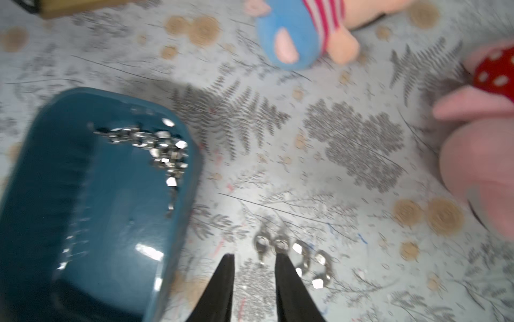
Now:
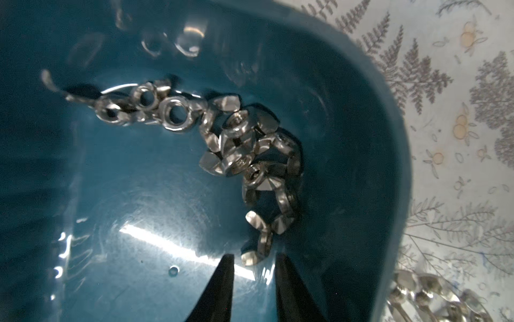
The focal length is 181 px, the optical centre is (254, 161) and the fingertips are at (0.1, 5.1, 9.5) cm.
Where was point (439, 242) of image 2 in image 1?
[295, 214]
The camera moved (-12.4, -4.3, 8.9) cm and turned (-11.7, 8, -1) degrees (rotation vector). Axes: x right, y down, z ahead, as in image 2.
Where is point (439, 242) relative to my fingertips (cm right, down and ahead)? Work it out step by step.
Same point in image 1: (295, 214)
Lens distortion: small
With the camera's turn undone = (295, 214) rotated by (11.7, -8, 1) degrees = (267, 175)
Disparity in x = 267 - 439 = -172 px
Pixels from centre = 267 - 254 = 13 px
Depth = (focal length * move right - pixels from centre * move ahead) / disparity = (181 * (-12.4) - 13 * 8.9) / (-172) = (-2244.4 - 115.7) / (-172) = -2360.1 / (-172) = 13.7 cm
Right of the camera ~ 14.1 cm
Down from the camera ~ 5.8 cm
Offset = (right, down, depth) - fingertips = (14.1, 5.8, 13.7) - (0.1, 5.1, 9.5) = (14.0, 0.7, 4.2) cm
Would closing now pinch that exact spot? no
